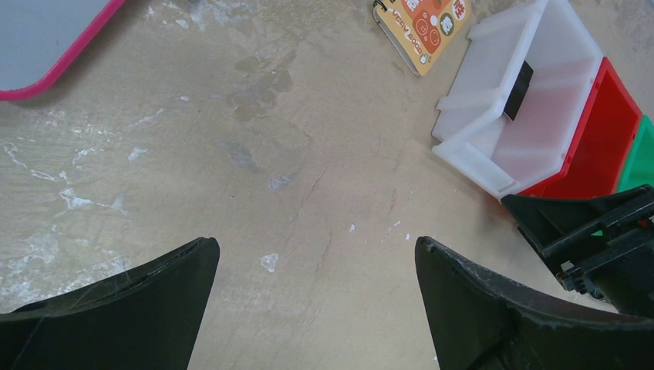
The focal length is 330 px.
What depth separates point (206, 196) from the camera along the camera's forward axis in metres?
0.26

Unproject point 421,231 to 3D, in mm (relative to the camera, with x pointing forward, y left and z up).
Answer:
(364, -98, -48)

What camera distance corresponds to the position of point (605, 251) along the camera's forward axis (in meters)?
0.29

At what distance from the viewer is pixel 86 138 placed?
0.715ft

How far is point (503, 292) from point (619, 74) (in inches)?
25.25

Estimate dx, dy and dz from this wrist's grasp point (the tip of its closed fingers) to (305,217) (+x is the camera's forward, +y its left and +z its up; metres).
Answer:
(0.150, 0.016, -0.002)

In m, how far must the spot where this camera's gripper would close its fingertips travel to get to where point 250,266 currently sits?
0.15

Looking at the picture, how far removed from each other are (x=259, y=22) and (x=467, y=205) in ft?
0.97

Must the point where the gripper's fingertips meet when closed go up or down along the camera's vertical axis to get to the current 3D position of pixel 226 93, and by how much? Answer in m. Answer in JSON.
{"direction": "up", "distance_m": 0.098}

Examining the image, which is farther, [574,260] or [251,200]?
[574,260]

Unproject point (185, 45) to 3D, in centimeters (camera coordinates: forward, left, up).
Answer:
(23.9, 10.6, 10.3)

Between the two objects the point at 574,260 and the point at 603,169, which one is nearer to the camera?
the point at 574,260

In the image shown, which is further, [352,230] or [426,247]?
[352,230]

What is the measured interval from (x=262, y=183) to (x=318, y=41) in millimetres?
131

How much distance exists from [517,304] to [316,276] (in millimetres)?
249

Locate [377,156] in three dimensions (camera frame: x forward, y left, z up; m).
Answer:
(0.326, -0.045, 0.031)

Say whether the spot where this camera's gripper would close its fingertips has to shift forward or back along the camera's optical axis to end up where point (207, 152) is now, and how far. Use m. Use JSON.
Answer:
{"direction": "forward", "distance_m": 0.105}

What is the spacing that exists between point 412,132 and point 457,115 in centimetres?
4.7

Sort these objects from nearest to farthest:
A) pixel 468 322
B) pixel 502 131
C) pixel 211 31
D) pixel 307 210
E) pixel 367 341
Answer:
1. pixel 468 322
2. pixel 211 31
3. pixel 307 210
4. pixel 367 341
5. pixel 502 131

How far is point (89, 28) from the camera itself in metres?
0.19

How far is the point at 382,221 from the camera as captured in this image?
0.34 meters

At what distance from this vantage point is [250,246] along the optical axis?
0.910 feet

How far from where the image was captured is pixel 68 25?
184 mm

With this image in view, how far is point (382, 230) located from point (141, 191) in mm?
218

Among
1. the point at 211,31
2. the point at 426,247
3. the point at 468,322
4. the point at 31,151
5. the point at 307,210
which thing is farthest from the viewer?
the point at 307,210

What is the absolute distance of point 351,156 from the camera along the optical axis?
31.3cm

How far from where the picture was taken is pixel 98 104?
219mm
